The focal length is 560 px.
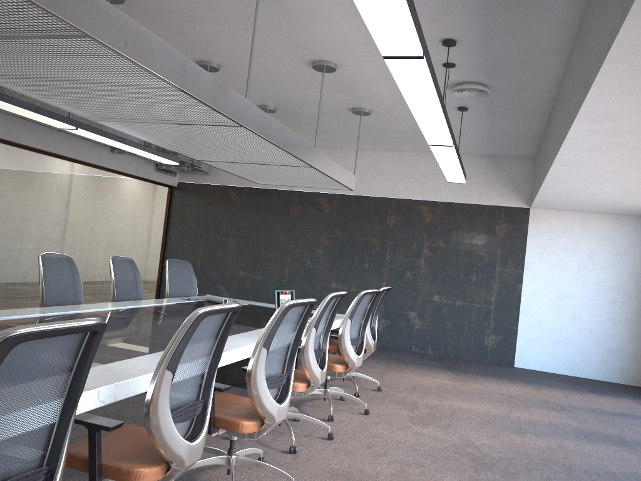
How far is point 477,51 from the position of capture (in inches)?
192

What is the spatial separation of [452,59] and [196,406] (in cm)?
400

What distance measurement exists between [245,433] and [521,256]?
22.7 ft

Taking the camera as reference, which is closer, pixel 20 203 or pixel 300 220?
pixel 20 203

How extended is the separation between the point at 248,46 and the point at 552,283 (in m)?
6.04

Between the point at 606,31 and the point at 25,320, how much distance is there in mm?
3947

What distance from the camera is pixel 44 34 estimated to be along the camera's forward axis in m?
2.59

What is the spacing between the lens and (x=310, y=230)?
393 inches

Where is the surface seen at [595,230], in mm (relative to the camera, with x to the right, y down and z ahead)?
(4249, -160, 8574)

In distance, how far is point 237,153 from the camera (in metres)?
5.43

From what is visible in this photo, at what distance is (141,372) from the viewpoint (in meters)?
2.70

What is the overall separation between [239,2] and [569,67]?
277 cm

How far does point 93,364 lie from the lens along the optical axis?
2.79m

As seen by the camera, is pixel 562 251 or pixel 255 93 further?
pixel 562 251

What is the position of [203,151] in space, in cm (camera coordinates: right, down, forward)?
(-117, -89, 551)

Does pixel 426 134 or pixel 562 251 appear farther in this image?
pixel 562 251

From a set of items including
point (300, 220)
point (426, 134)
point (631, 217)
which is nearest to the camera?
point (426, 134)

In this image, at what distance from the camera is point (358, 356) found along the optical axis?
16.6 ft

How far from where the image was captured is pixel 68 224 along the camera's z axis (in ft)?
27.6

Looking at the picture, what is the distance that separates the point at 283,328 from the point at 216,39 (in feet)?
10.7

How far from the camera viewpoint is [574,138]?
433 cm

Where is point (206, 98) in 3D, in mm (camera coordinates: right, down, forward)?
(-724, -899, 3519)

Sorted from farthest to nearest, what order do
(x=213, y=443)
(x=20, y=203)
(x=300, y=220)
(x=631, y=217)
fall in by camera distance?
(x=300, y=220)
(x=631, y=217)
(x=20, y=203)
(x=213, y=443)
